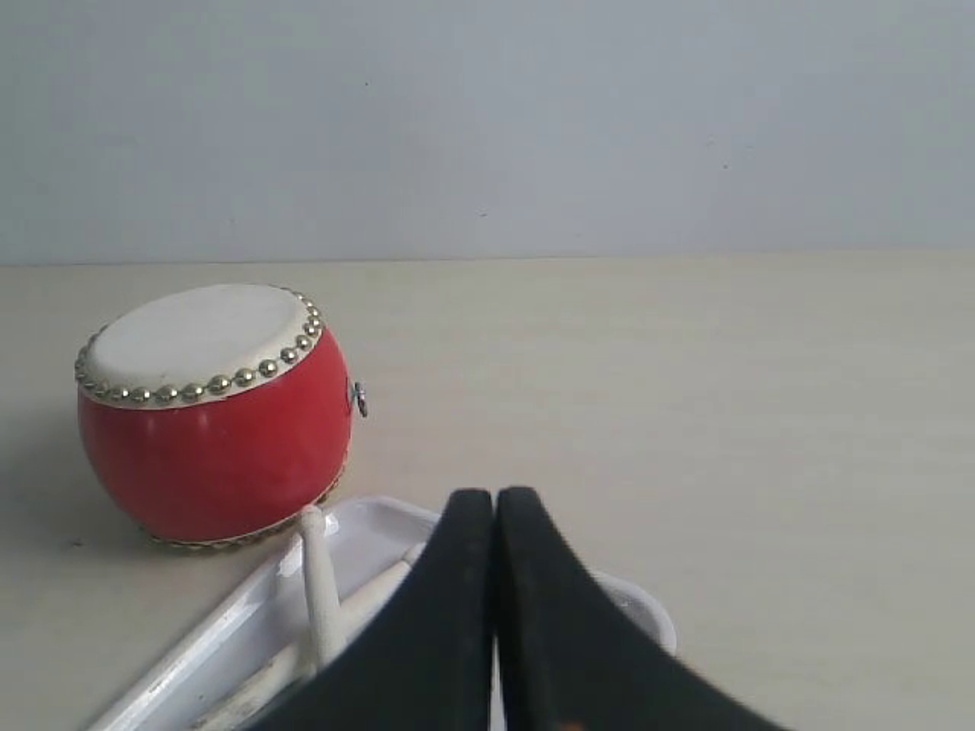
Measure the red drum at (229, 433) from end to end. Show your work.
Real span ≈ 14.4 cm
Endpoints: (163, 296), (274, 527)
Span in pixels = √((274 - 163)² + (527 - 296)²) = 256 px
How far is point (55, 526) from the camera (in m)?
0.43
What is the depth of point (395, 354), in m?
0.58
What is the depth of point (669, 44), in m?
0.59
